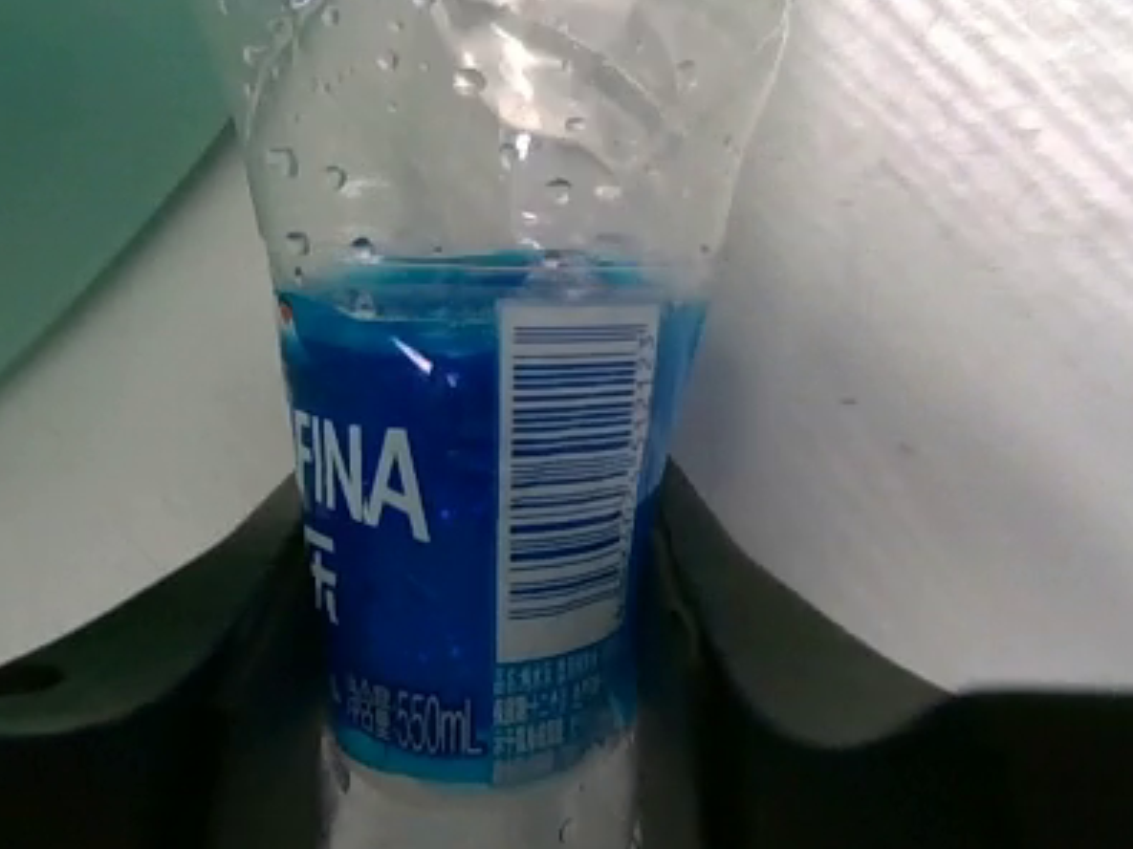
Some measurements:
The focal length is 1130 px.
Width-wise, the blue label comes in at 33 millimetres.
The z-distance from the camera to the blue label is 96 millimetres.
